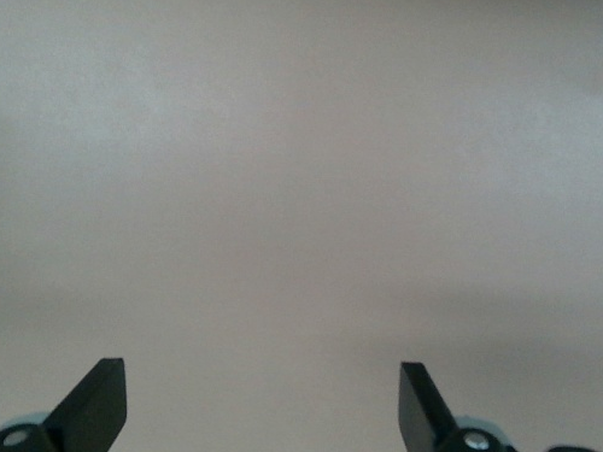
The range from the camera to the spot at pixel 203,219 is 57 centimeters.
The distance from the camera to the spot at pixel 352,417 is 59 centimeters.
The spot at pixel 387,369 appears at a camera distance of 59 centimeters.
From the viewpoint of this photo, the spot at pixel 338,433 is 60 centimeters away.
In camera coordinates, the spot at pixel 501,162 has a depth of 56 centimeters.
